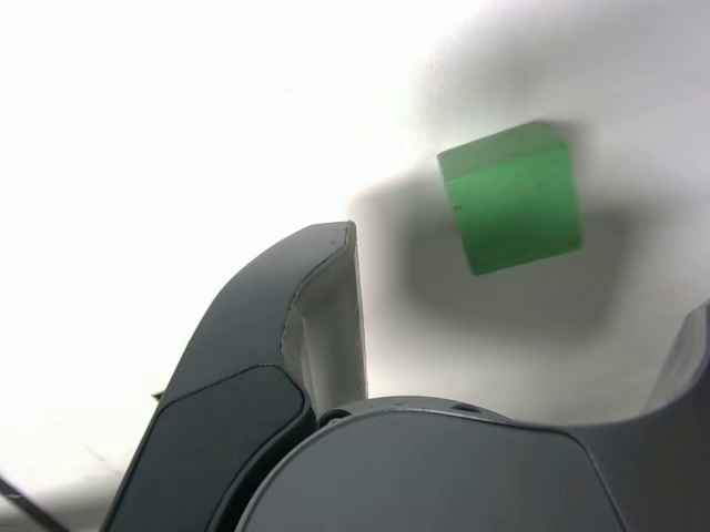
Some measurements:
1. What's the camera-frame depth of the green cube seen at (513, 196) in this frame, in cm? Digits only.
14.6
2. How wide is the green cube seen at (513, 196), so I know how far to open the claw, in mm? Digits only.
40
